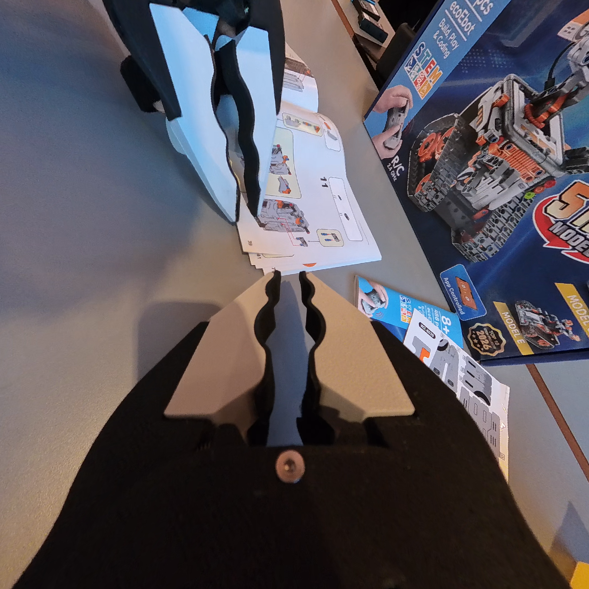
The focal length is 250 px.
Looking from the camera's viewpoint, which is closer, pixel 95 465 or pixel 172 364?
pixel 95 465

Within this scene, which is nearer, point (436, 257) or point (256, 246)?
point (256, 246)

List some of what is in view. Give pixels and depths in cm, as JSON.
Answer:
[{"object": "large dark blue toy box", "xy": [510, 159], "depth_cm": 19.5}, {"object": "sticker sheet", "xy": [462, 382], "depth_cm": 22.0}]

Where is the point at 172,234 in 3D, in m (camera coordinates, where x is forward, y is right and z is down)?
(0.159, -0.078, -0.039)

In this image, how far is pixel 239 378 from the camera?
2.88 inches

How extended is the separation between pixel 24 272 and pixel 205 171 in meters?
0.104

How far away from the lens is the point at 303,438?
0.486ft

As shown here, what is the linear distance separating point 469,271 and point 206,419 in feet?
0.847

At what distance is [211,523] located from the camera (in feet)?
0.141

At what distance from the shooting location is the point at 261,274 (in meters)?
0.177

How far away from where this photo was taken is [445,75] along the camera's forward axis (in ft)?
0.743

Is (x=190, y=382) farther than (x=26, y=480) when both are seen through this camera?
No

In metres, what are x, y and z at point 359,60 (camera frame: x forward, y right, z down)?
(0.385, 0.101, -0.365)

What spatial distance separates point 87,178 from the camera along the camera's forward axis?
5.84 inches

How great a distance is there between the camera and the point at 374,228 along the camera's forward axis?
0.251m

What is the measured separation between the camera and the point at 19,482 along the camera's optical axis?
3.80 inches

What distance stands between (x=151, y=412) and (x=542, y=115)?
28.8cm

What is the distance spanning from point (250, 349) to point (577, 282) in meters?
0.232
